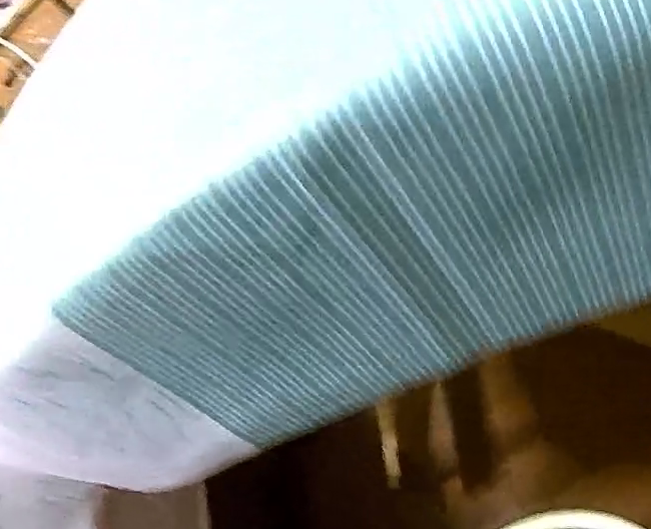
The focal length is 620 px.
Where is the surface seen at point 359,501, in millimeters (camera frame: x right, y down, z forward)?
(41, 336, 836)

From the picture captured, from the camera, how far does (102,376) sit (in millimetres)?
245

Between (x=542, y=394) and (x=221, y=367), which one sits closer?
(x=221, y=367)

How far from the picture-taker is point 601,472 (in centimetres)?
65.6

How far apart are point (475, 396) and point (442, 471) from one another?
11.5 centimetres

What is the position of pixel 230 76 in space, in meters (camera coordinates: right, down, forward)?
(-0.039, -0.071, 0.223)

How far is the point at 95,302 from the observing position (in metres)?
0.215

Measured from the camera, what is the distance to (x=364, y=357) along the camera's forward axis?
0.814ft

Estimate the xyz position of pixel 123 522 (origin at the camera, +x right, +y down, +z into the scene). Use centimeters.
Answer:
(-19.4, 21.2, 50.0)

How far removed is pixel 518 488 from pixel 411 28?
680 mm

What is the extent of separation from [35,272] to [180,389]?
0.083 metres

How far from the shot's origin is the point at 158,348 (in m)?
0.235

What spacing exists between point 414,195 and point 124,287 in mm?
103

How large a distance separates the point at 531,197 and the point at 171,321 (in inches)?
5.24

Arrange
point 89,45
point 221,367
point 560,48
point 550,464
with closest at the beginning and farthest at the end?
point 560,48
point 221,367
point 89,45
point 550,464

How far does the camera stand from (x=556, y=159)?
0.585 ft

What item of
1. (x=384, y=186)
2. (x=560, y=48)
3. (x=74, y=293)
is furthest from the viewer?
(x=74, y=293)

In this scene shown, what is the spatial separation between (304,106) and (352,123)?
1.6cm

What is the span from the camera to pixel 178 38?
302mm

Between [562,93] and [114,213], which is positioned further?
[114,213]

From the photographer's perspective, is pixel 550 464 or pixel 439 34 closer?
pixel 439 34

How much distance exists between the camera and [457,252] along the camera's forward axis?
0.207m

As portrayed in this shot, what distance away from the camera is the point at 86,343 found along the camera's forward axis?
0.753ft
